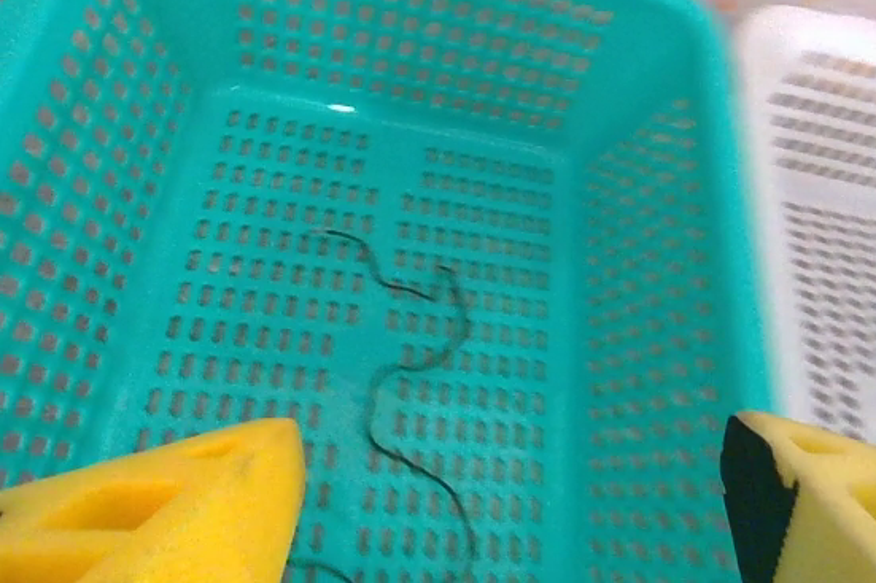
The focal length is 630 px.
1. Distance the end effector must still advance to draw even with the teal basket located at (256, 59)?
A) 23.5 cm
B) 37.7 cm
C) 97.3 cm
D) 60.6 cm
A
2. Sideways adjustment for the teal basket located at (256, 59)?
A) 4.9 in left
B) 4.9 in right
A
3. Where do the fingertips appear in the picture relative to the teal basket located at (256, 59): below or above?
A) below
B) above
A
